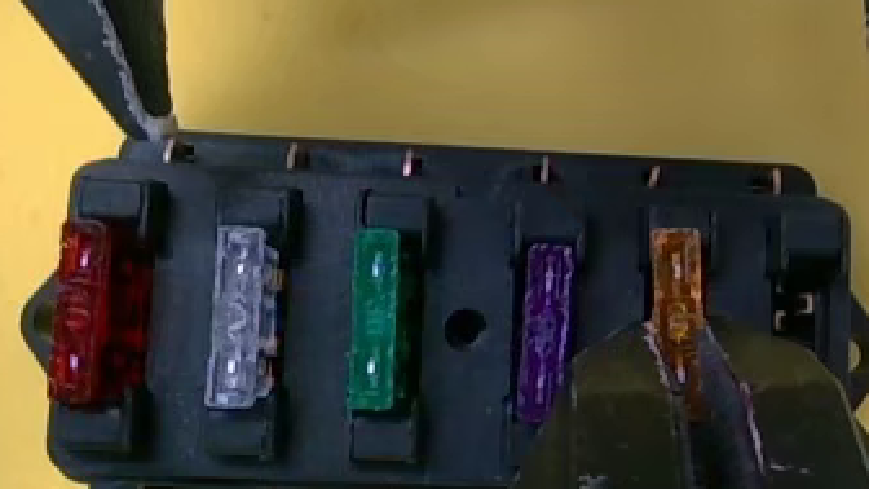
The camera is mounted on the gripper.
With x increasing rightward in the image, would sorting the list [the purple fuse at [549, 262], the red fuse at [102, 314]] by descending x leave it unchanged?
yes
If you walked around to the far side and faced the camera, would the purple fuse at [549, 262] be on your right or left relative to the green fuse at [384, 267]?
left
If a visual-servo error is the green fuse at [384, 267]'s pixel position minus the red fuse at [102, 314]'s, does the x part of that error point left or right?
right
